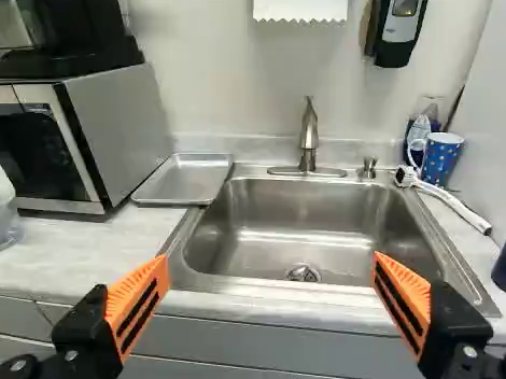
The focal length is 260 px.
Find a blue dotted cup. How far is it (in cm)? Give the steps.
Position in the image: (441, 148)
Edges: (424, 179), (440, 132)
Size in the image = √((440 - 424)² + (179 - 132)²) = 50 px
Physical size ≈ 13.4 cm
Distance = focal length × physical size / size in the image = 260 × 13.4 / 50 = 69.7 cm
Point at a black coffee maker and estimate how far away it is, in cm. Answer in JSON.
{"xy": [39, 8], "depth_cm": 53.4}
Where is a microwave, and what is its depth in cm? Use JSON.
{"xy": [75, 141], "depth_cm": 52.0}
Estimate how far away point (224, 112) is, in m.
0.880
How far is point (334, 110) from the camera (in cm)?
83.8
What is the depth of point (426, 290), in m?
0.136
